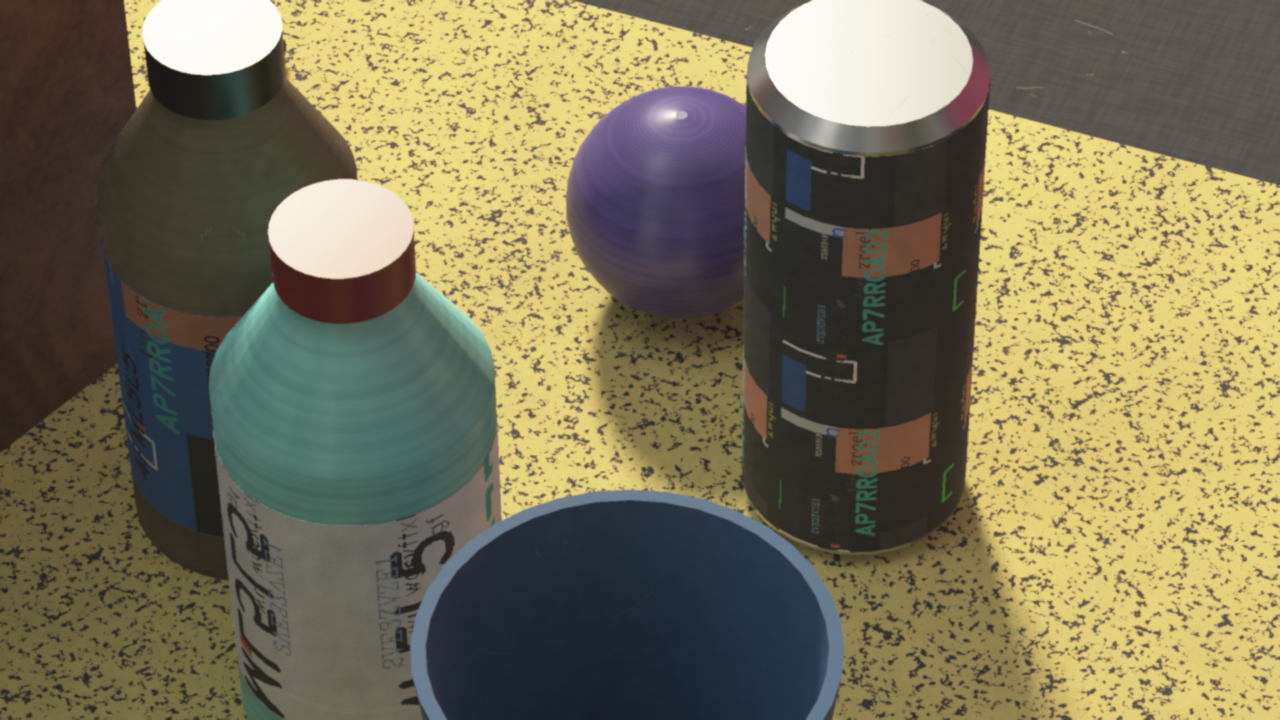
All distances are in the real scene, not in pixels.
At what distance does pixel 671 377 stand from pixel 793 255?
0.114 metres

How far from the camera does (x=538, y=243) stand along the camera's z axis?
3.715 ft

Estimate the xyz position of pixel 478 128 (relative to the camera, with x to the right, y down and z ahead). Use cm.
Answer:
(-4.2, -6.0, 116.3)

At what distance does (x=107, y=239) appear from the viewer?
996mm

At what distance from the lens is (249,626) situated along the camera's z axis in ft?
3.243

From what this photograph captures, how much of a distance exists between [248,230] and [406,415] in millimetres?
68

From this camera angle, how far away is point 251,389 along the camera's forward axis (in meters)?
0.942

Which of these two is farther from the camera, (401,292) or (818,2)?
(818,2)

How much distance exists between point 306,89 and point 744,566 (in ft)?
0.995

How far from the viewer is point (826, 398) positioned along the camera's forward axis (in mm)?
1015

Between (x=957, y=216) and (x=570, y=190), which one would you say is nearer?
(x=957, y=216)

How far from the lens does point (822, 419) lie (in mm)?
1020

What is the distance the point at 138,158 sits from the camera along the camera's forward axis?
0.983m

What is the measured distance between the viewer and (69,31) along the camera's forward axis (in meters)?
1.026

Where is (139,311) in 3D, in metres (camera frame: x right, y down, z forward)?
(-0.111, -0.011, 0.999)

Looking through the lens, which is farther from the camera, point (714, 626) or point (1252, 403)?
point (1252, 403)

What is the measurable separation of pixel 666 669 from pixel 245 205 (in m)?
0.139
